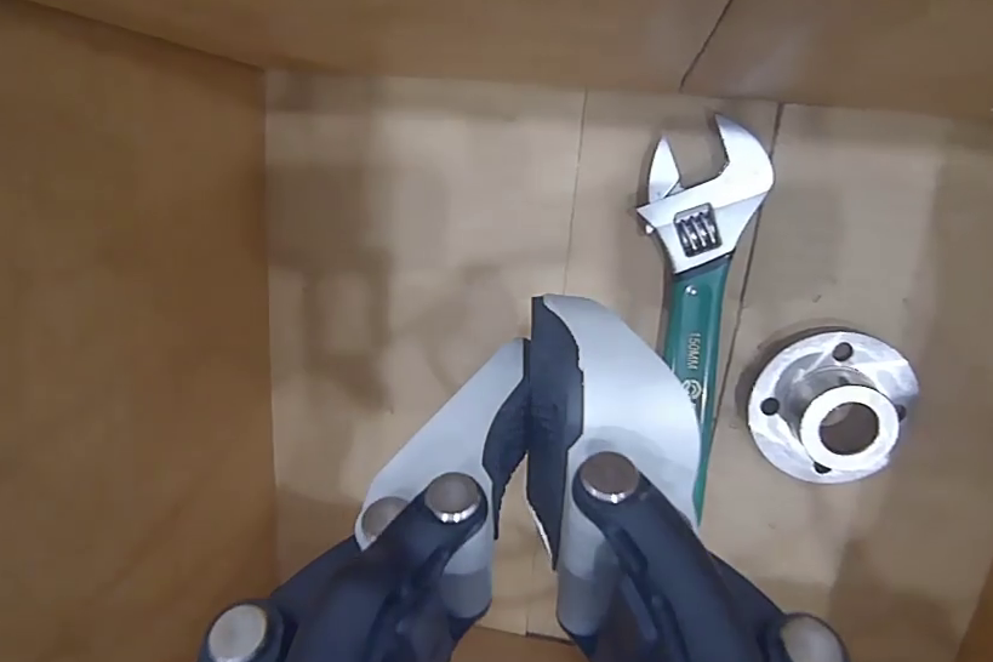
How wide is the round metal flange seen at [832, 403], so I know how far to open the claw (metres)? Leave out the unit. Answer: 0.048
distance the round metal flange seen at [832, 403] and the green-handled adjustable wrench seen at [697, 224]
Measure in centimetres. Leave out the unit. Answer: 7.2
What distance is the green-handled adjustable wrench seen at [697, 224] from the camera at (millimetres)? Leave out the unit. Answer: 188
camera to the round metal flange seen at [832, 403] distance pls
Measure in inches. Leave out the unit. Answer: 7.2
